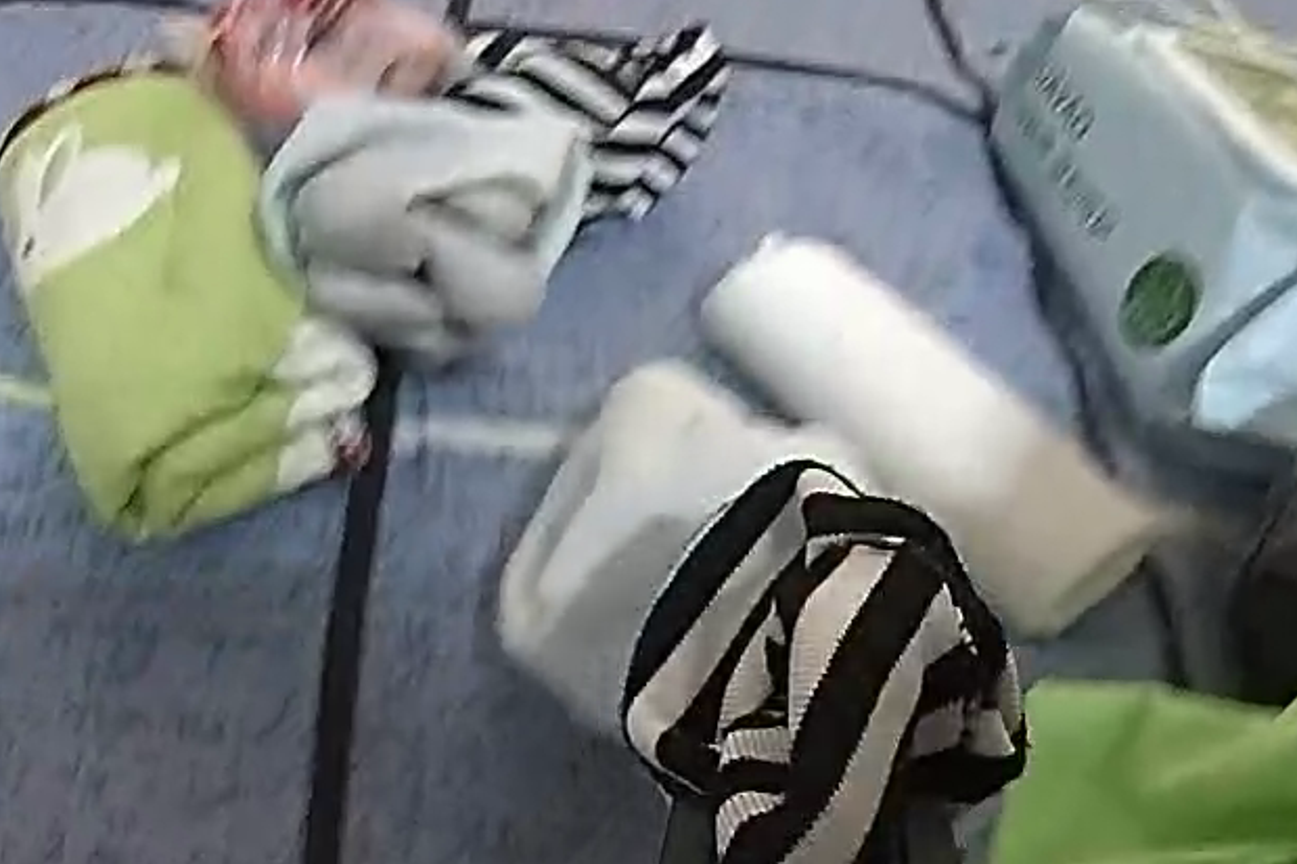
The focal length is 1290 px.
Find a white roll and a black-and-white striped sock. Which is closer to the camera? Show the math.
White roll: pixel (795, 321), depth ≈ 26.9 cm
Black-and-white striped sock: pixel (818, 660), depth ≈ 11.5 cm
Depths: 11.5 < 26.9
Closer to the camera: black-and-white striped sock
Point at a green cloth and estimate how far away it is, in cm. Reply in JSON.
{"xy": [201, 396], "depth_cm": 20.2}
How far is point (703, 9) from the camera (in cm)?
39.2
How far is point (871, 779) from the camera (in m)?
0.11
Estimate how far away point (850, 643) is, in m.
0.12
